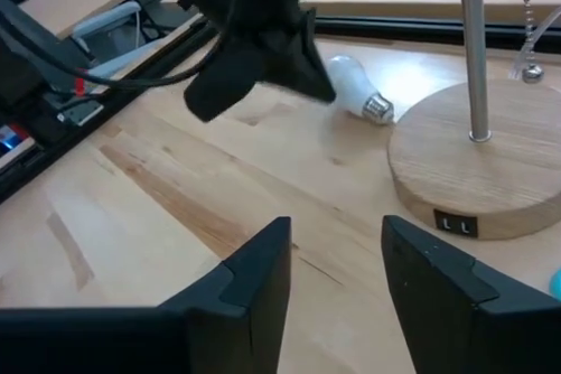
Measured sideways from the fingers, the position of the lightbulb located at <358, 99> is 1.3 inches right.
